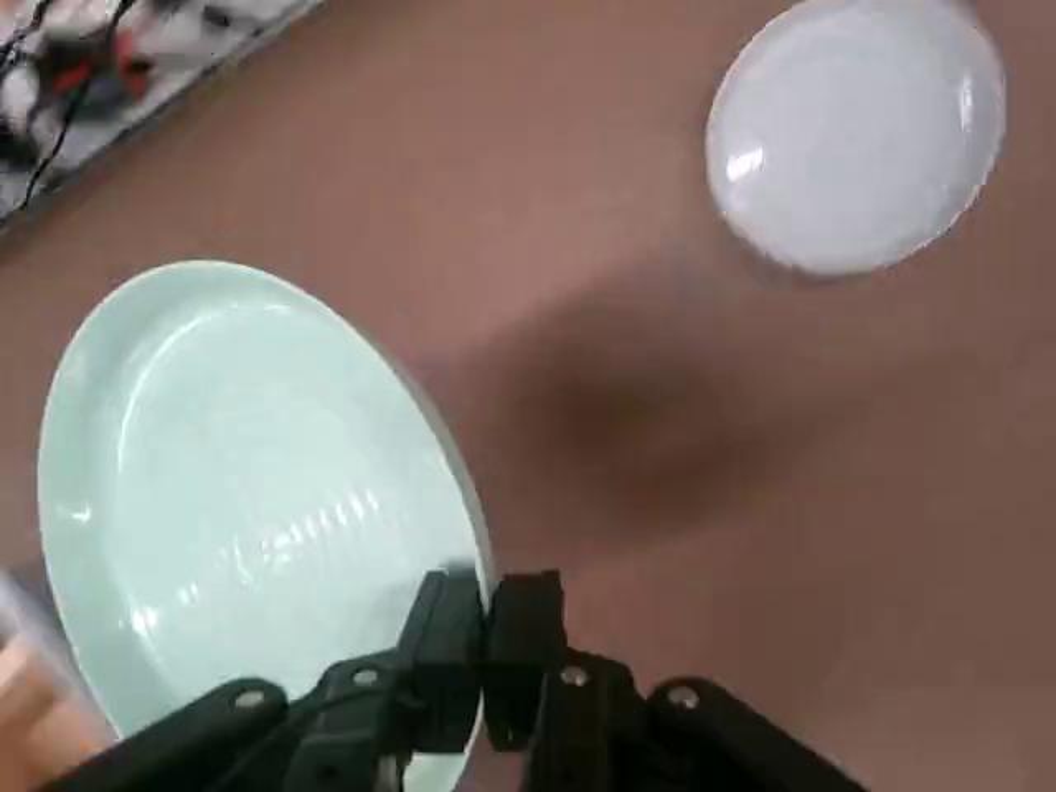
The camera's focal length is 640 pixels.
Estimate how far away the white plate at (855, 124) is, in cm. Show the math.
Real span ≈ 18.8 cm
Opposite edges: (707, 137), (1000, 137)
Span in the image = 1000 − 707 = 293 px
Distance = focal length × real span ÷ span in the image = 640 × 18.8 ÷ 293 = 41.1 cm
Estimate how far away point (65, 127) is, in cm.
58.8
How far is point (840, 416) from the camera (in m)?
0.478
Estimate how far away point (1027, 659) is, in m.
0.478
